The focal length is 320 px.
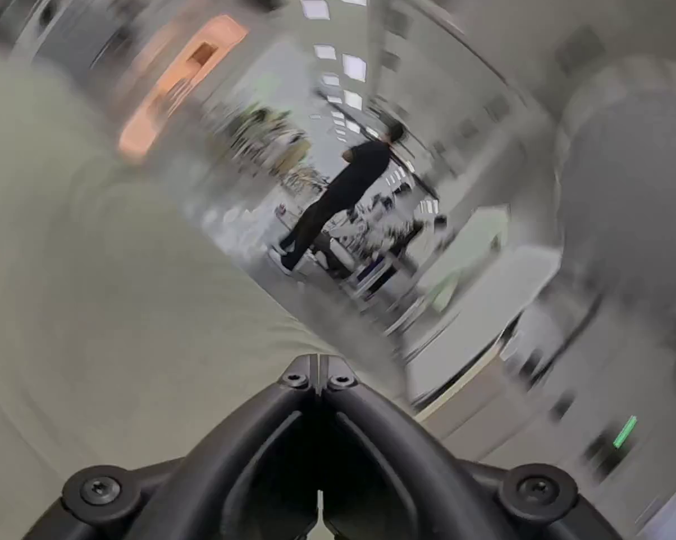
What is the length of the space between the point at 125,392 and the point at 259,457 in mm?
419

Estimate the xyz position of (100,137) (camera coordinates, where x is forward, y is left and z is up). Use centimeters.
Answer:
(61.3, 60.9, 32.0)

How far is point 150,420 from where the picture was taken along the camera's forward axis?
14.64 inches

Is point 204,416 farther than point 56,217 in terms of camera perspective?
Yes

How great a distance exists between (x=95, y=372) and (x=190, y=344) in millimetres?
254

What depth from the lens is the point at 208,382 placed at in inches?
22.05

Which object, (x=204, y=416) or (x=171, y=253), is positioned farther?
(x=171, y=253)

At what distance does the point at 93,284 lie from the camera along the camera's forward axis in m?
0.403

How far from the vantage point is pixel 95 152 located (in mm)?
565

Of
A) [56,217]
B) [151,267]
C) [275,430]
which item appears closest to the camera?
[275,430]

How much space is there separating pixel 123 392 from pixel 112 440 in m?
0.080

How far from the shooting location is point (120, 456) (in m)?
0.287

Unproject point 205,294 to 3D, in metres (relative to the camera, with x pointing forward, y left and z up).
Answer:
(0.759, 0.332, -0.069)

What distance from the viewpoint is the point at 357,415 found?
0.264 ft

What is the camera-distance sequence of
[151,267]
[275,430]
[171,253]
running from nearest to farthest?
1. [275,430]
2. [151,267]
3. [171,253]

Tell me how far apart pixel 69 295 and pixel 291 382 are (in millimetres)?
438

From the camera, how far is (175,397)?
453mm

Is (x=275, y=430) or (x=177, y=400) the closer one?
(x=275, y=430)

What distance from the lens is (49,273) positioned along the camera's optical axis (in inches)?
12.58

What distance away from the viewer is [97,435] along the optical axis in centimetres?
27.5

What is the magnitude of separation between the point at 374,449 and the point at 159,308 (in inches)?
23.29

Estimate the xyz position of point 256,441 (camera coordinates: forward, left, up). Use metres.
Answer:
(0.069, 0.019, -0.042)

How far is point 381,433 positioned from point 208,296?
774 millimetres
